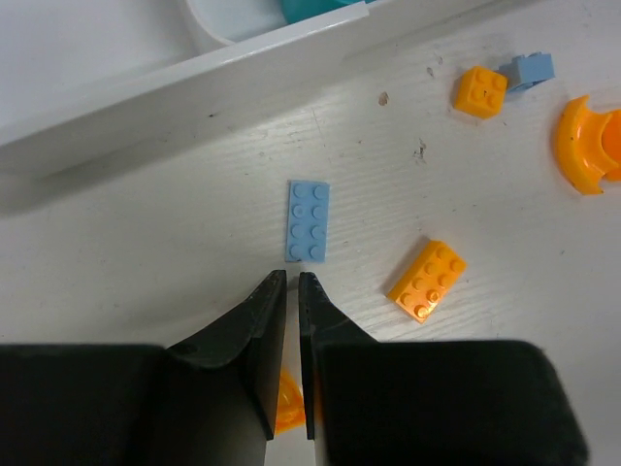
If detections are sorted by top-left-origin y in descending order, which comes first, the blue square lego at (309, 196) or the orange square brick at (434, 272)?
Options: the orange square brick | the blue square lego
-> the orange square brick
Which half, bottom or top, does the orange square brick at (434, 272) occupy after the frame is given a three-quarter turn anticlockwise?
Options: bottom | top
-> bottom
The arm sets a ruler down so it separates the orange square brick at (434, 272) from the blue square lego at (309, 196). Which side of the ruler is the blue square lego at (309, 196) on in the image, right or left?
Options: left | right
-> left
